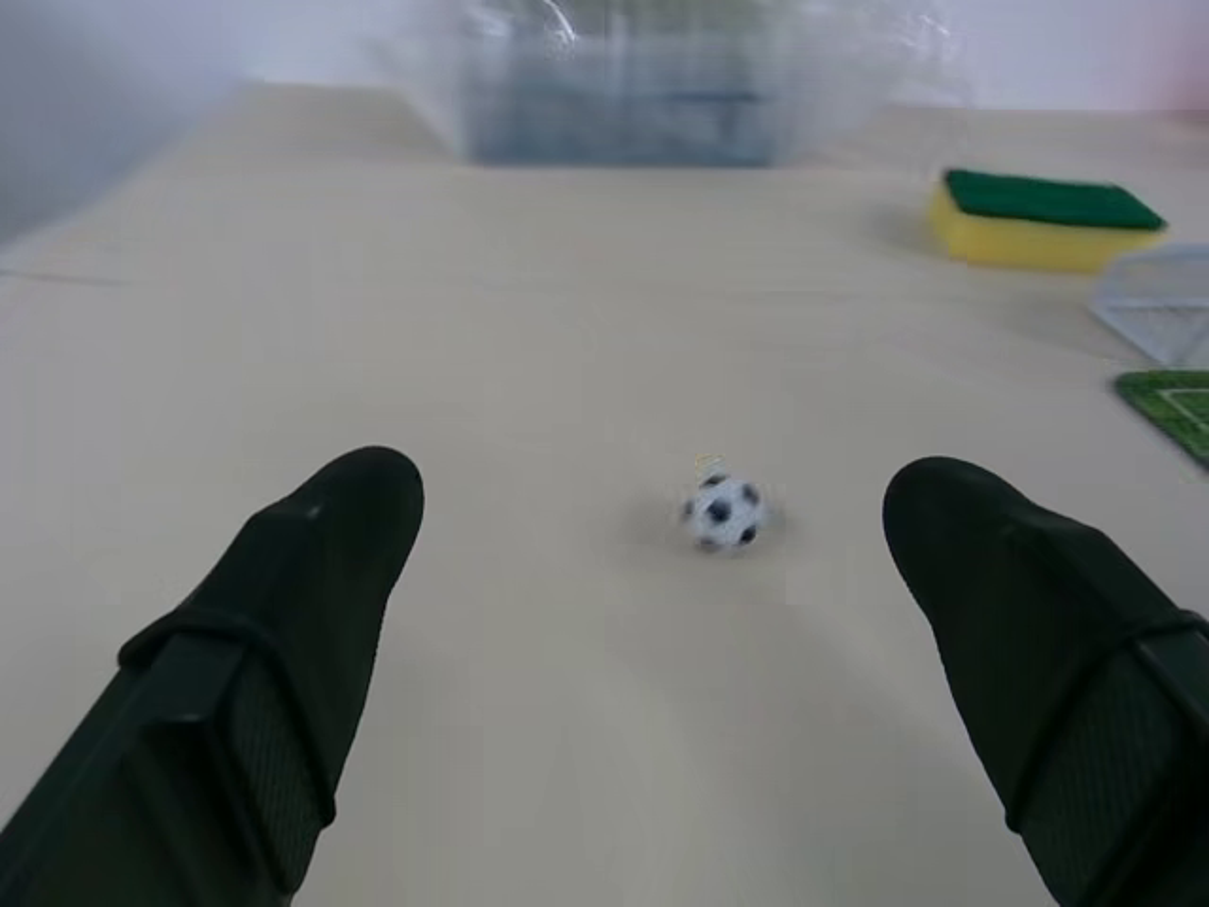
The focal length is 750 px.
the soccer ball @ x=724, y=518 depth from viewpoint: 9 inches
